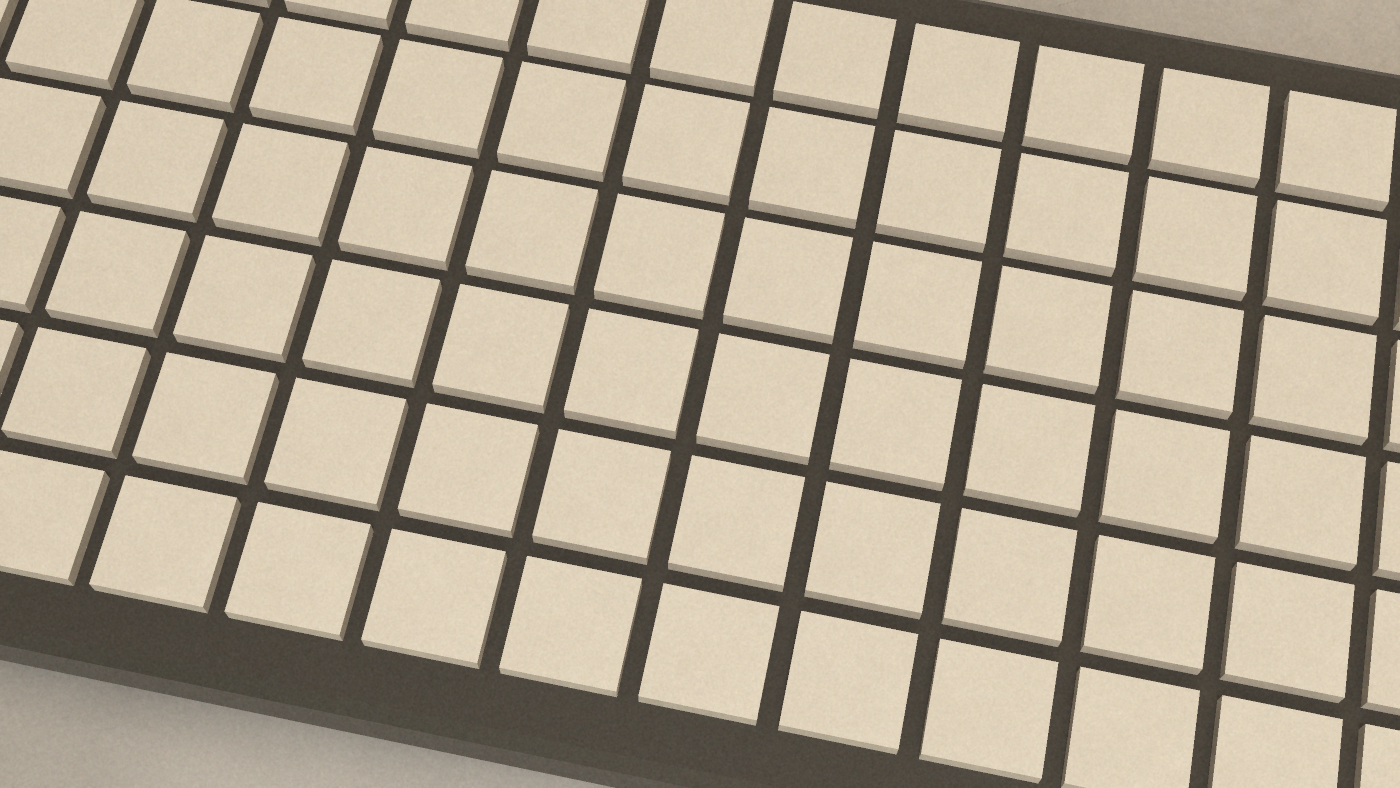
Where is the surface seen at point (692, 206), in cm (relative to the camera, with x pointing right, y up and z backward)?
(-0.1, 2.8, -30.9)

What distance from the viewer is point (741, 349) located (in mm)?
297

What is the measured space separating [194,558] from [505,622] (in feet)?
0.142

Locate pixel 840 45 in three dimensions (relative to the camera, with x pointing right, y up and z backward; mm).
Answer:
(21, 53, -317)

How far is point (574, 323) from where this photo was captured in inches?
11.89

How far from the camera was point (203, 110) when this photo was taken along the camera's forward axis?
0.315 metres

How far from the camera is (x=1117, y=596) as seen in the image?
0.284m

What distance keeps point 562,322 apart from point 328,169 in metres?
0.043

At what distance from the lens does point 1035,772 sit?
0.899ft

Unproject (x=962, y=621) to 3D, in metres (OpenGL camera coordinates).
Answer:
(0.035, -0.031, -0.282)

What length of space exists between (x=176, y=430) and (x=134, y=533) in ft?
0.052

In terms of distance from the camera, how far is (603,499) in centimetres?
28.8

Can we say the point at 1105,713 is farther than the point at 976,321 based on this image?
No

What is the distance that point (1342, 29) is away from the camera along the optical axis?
33.9cm

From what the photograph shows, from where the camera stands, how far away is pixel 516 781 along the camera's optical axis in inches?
11.42

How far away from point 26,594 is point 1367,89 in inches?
8.25

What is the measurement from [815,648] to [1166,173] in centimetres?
9.2

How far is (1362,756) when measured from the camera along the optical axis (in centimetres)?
27.5

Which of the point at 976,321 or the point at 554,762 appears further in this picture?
the point at 976,321

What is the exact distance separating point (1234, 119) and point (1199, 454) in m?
0.055
